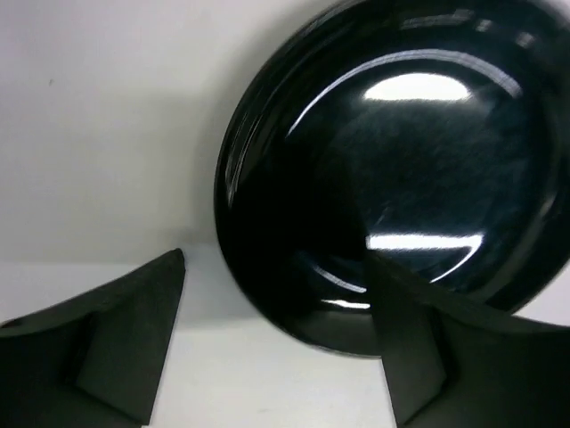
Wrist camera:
I'm trying to tell which is farther from the camera, the black plate at (x=419, y=169) or pixel (x=62, y=394). I think the black plate at (x=419, y=169).
Looking at this photo, is pixel (x=290, y=26) farther from the camera than pixel (x=508, y=244)? no
I'd like to know the distance between pixel (x=508, y=244) and the black plate at (x=419, y=169). A rough figure will do. Straight line: 5 cm.
Could you estimate how far pixel (x=155, y=379) is from the camera? A rough figure will do. Roughly 12 cm from the viewpoint.
Measure how far pixel (x=196, y=208) and pixel (x=62, y=394) are from each other. A rough figure will do. Estimated: 8 cm.
Give me the range from the camera to pixel (x=557, y=254). A rough figure will do. I'd estimate 14 cm.
Determine the distance from pixel (x=155, y=379) to pixel (x=557, y=254). A rough figure will do. Around 16 cm.
